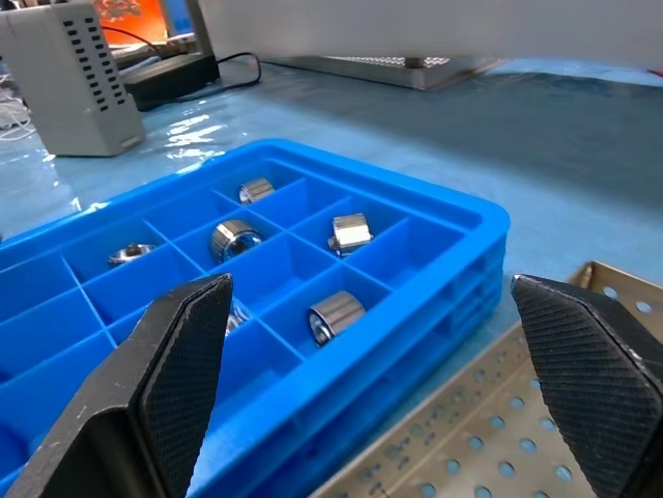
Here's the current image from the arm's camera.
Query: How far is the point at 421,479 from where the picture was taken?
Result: 16.3 cm
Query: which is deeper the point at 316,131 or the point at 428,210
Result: the point at 316,131
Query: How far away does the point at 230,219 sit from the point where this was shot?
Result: 27.9 cm
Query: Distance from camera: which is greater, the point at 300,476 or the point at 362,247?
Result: the point at 362,247
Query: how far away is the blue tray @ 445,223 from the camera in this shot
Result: 22.2 cm
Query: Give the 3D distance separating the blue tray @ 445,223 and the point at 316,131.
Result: 34.9 cm
